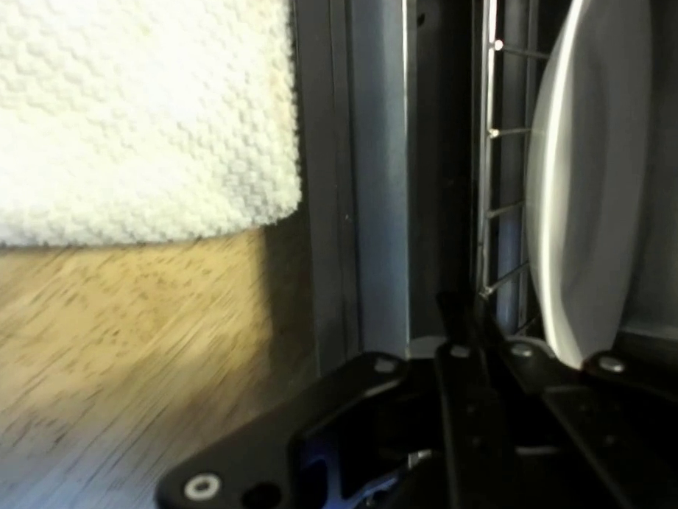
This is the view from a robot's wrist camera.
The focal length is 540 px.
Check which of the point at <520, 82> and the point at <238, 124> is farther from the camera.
the point at <520, 82>
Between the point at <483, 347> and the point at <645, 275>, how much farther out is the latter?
229 millimetres more distance.
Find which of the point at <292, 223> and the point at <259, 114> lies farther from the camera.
The point at <292, 223>, I'd say.
